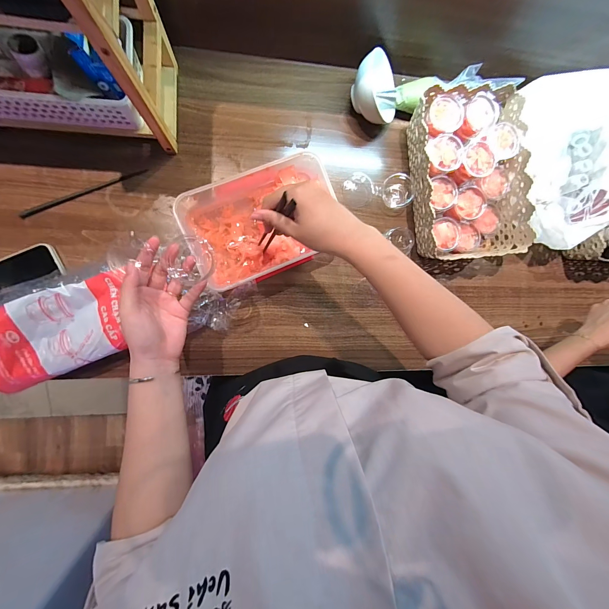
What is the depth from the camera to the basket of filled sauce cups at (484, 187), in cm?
54.0
